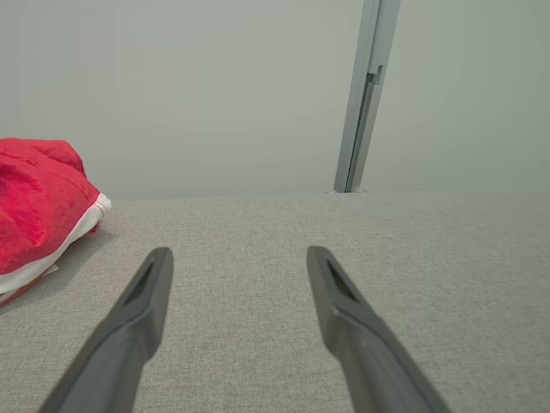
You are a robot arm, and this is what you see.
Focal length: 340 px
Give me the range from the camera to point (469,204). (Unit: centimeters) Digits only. 46.5
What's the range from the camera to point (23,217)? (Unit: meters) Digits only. 0.238
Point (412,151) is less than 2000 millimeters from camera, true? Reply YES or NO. YES
